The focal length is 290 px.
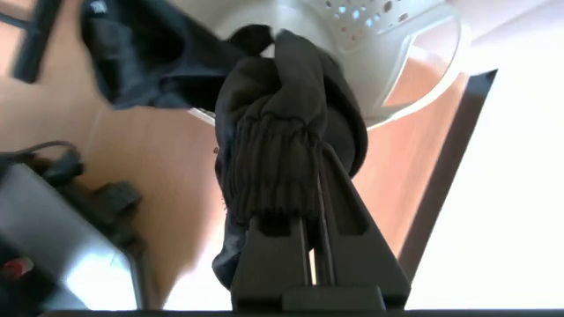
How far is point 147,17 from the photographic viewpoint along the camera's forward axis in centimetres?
35.4

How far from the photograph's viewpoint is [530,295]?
0.420 meters

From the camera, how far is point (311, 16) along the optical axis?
66.4 cm

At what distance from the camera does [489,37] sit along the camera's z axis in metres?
0.548

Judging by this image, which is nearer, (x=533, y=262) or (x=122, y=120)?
(x=533, y=262)

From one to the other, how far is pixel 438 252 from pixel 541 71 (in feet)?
1.338

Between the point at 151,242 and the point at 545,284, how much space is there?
2.473 ft

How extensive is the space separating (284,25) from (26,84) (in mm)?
622

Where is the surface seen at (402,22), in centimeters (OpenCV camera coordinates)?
(19.2, -21.2, 44.6)

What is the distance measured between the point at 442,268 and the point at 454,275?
0.113 feet

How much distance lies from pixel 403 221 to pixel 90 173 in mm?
787

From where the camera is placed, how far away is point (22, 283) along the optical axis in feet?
1.504

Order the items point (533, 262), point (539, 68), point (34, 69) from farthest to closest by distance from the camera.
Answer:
point (34, 69) → point (539, 68) → point (533, 262)

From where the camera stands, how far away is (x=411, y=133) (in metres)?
0.736

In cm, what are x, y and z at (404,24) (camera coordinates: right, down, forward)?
(19.2, -20.7, 43.9)

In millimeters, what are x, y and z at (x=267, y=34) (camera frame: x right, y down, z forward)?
(-28, -290, 673)

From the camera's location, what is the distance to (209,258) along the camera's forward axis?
0.710 metres

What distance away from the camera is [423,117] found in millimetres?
737

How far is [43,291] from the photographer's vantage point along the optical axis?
18.26 inches

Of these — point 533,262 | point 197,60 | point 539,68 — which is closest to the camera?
point 197,60

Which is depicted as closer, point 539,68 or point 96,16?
point 96,16

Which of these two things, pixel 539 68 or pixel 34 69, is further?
pixel 34 69

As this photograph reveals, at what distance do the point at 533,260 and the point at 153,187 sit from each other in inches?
29.43
